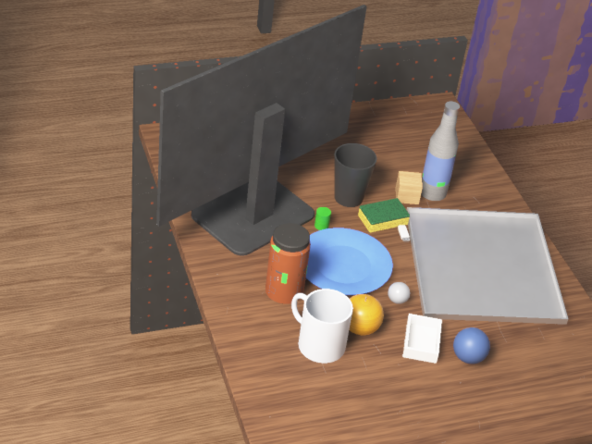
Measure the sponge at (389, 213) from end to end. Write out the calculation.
Real size ≈ 9.8 cm
Endpoints: (361, 219), (406, 210)
Size in the image = sqrt((406 - 361)^2 + (219 - 210)^2) = 46 px
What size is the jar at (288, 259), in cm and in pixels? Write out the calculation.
Real size ≈ 16.0 cm
Endpoints: (282, 303), (293, 223)
Size in the image = sqrt((293 - 282)^2 + (303 - 223)^2) = 81 px
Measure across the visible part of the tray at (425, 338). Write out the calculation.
Real size ≈ 6.3 cm
Endpoints: (406, 335), (438, 341)
Size in the image = sqrt((438 - 406)^2 + (341 - 335)^2) = 33 px
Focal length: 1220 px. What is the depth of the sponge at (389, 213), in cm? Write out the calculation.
Depth = focal length * real size / size in the image = 1220 * 9.8 / 46 = 259.9 cm
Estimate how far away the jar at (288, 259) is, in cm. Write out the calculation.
Depth = focal length * real size / size in the image = 1220 * 16.0 / 81 = 241.0 cm
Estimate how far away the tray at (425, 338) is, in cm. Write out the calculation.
Depth = focal length * real size / size in the image = 1220 * 6.3 / 33 = 232.9 cm
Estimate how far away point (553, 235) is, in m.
3.635
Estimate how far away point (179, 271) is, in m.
3.069
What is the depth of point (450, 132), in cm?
252.4
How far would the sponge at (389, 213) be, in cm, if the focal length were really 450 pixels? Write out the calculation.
Depth = focal length * real size / size in the image = 450 * 9.8 / 46 = 95.9 cm
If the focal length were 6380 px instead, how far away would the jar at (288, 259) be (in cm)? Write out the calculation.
Depth = focal length * real size / size in the image = 6380 * 16.0 / 81 = 1260.2 cm
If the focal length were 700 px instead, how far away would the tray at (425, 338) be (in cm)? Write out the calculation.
Depth = focal length * real size / size in the image = 700 * 6.3 / 33 = 133.6 cm
